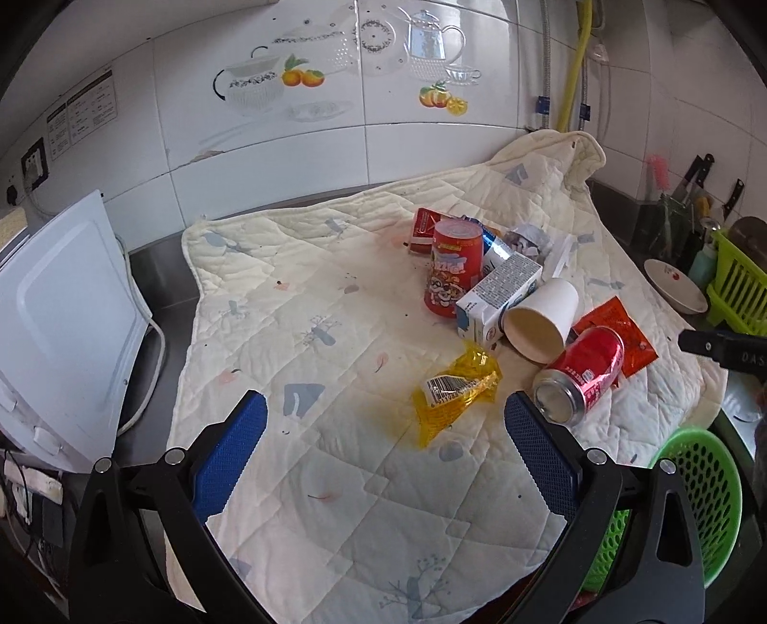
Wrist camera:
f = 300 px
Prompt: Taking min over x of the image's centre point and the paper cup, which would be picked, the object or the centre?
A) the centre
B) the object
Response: A

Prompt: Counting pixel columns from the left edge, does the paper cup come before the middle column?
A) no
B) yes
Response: A

